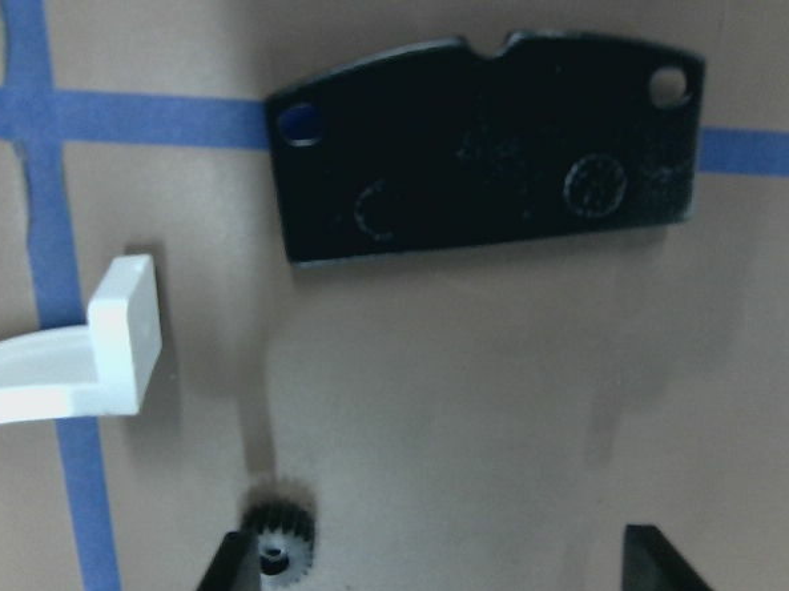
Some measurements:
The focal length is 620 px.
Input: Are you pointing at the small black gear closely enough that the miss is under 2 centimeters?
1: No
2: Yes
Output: 1: No
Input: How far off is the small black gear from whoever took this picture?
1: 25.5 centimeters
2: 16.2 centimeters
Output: 2: 16.2 centimeters
